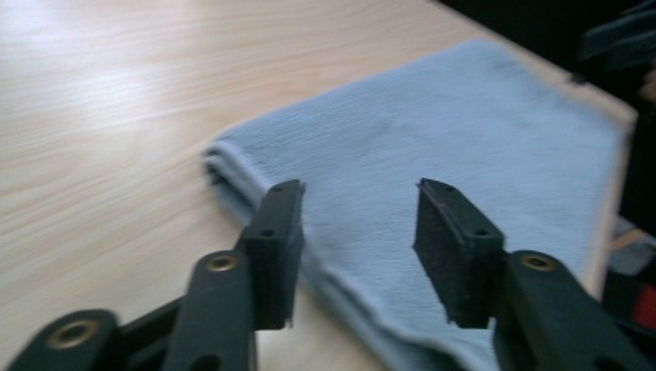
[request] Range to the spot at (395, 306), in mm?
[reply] 162
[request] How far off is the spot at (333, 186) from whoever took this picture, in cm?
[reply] 20.5
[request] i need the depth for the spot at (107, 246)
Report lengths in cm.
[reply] 15.1
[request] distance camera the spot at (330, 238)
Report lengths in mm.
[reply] 180
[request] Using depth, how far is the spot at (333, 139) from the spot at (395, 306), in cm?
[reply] 11.7
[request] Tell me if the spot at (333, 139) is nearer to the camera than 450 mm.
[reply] Yes.
